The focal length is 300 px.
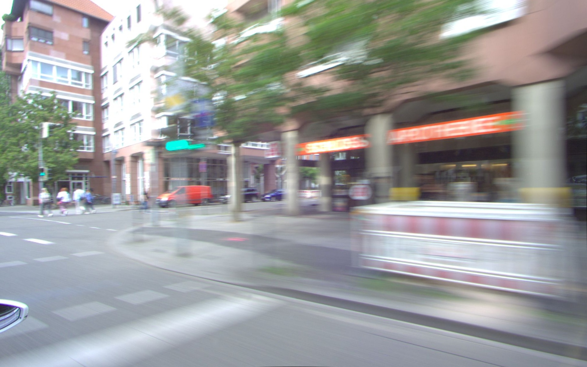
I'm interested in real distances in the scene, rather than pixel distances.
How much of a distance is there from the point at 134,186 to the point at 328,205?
23073 millimetres

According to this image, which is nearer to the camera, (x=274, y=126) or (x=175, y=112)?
(x=175, y=112)

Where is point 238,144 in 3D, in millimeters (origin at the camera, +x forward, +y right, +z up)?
(15498, -2846, 2204)

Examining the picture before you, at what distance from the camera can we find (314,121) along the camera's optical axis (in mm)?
9491

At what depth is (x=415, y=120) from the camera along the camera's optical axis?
13416 millimetres

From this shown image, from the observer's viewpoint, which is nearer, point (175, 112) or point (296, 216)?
point (175, 112)

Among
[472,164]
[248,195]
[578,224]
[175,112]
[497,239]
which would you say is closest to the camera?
[497,239]

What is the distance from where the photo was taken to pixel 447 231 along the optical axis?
4.18 metres

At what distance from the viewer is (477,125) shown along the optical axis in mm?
9661

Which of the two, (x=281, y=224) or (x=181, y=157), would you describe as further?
(x=281, y=224)

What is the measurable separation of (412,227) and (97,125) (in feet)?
138

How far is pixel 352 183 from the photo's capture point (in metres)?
16.2

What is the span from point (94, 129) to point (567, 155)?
138ft

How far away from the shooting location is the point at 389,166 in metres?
11.9

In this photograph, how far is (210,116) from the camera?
24.4ft

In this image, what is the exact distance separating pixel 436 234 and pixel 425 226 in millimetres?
176

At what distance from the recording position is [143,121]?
28641 mm

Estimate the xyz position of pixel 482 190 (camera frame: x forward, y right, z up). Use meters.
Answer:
(13.93, 8.76, -0.07)

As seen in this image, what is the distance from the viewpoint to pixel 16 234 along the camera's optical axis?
33.1 ft

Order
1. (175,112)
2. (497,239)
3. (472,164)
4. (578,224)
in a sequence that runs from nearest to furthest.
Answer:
(497,239) → (175,112) → (578,224) → (472,164)

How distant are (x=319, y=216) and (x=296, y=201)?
4.36 feet

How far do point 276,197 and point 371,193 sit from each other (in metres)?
26.9

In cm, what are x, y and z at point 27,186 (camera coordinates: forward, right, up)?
(3549, -3147, 29)
